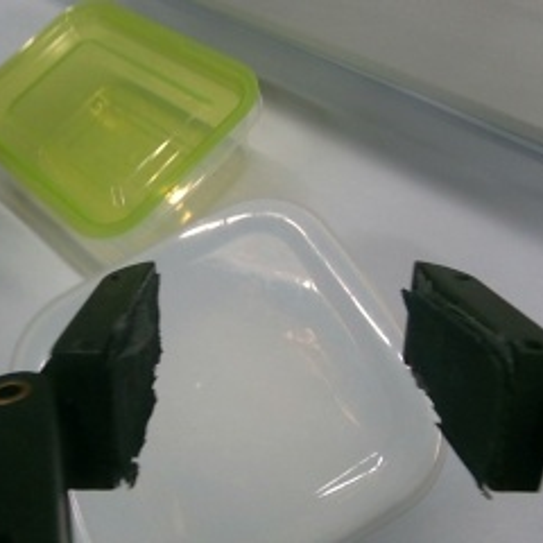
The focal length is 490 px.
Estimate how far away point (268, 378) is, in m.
0.217
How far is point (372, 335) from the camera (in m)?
0.214
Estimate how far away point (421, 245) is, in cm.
22.6
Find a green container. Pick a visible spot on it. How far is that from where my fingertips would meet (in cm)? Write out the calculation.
Where the fingertips would meet: pixel (280, 299), depth ≈ 11.2 cm
Green container: pixel (102, 114), depth ≈ 26.9 cm
Forward = object depth - fingertip depth = 26.9 - 11.2 = 15.7 cm
Right of the fingertips ≈ -8.4 cm
Down from the fingertips ≈ -9.2 cm
Straight-line distance = sqrt(forward^2 + right^2 + down^2) = sqrt(15.7^2 + (-8.4)^2 + (-9.2)^2) = 20.0 cm
